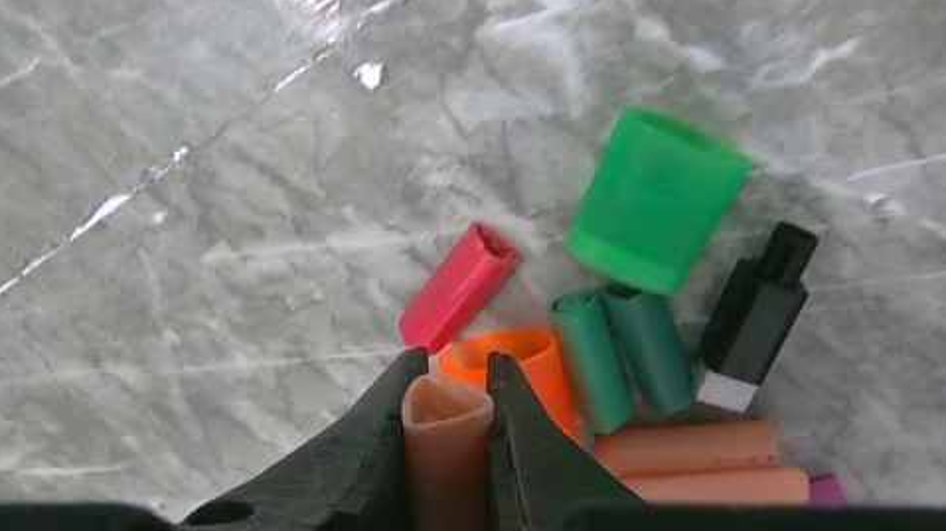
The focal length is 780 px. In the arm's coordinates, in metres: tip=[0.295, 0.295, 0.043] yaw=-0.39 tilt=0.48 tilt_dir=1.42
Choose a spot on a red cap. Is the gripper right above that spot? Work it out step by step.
Red cap: pixel (482, 257)
Going straight down, the gripper lands at: (471, 319)
Offset right in the picture ≈ 0.003 m
Offset up in the picture ≈ 0.014 m
Picture right, in the arm's axes = (cos(yaw), sin(yaw)) = (cos(-0.39), sin(-0.39)) = (0.925, -0.380)
Picture up, in the arm's axes = (-sin(yaw), cos(yaw)) = (0.380, 0.925)
Move = offset right * picture right + offset up * picture up = 0.003 * (0.925, -0.380) + 0.014 * (0.380, 0.925) = (0.008, 0.012) m
Target = tip + move = (0.295, 0.295) + (0.008, 0.012) = (0.303, 0.307) m
Distance to move = sqrt(0.008^2 + 0.012^2) = 0.014 m
Lined up (within 0.02 m)? 0.014 < 0.02, so yes
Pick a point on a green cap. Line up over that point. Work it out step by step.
Green cap: pixel (662, 188)
Going straight down, the gripper lands at: (471, 319)
Offset right in the picture ≈ 0.037 m
Offset up in the picture ≈ 0.033 m
Picture right, in the arm's axes = (cos(yaw), sin(yaw)) = (cos(-0.39), sin(-0.39)) = (0.925, -0.380)
Picture up, in the arm's axes = (-sin(yaw), cos(yaw)) = (0.380, 0.925)
Move = offset right * picture right + offset up * picture up = 0.037 * (0.925, -0.380) + 0.033 * (0.380, 0.925) = (0.047, 0.016) m
Target = tip + move = (0.295, 0.295) + (0.047, 0.016) = (0.342, 0.311) m
Distance to move = sqrt(0.047^2 + 0.016^2) = 0.050 m
Lined up already (within 0.02 m)? 0.050 >= 0.02, so no
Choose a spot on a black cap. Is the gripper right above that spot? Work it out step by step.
Black cap: pixel (765, 297)
Going straight down, the gripper lands at: (471, 319)
Offset right in the picture ≈ 0.060 m
Offset up in the picture ≈ 0.010 m
Picture right, in the arm's axes = (cos(yaw), sin(yaw)) = (cos(-0.39), sin(-0.39)) = (0.925, -0.380)
Picture up, in the arm's axes = (-sin(yaw), cos(yaw)) = (0.380, 0.925)
Move = offset right * picture right + offset up * picture up = 0.060 * (0.925, -0.380) + 0.010 * (0.380, 0.925) = (0.059, -0.014) m
Target = tip + move = (0.295, 0.295) + (0.059, -0.014) = (0.354, 0.281) m
Distance to move = sqrt(0.059^2 + (-0.014)^2) = 0.061 m
Lined up (within 0.02 m)? 0.061 >= 0.02, so no
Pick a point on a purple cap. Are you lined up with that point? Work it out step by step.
Purple cap: pixel (826, 486)
Going straight down, the gripper lands at: (471, 319)
Offset right in the picture ≈ 0.083 m
Offset up in the picture ≈ -0.042 m
Picture right, in the arm's axes = (cos(yaw), sin(yaw)) = (cos(-0.39), sin(-0.39)) = (0.925, -0.380)
Picture up, in the arm's axes = (-sin(yaw), cos(yaw)) = (0.380, 0.925)
Move = offset right * picture right + offset up * picture up = 0.083 * (0.925, -0.380) + (-0.042) * (0.380, 0.925) = (0.061, -0.070) m
Target = tip + move = (0.295, 0.295) + (0.061, -0.070) = (0.356, 0.225) m
Distance to move = sqrt(0.061^2 + (-0.070)^2) = 0.093 m
Lined up (within 0.02 m)? 0.093 >= 0.02, so no
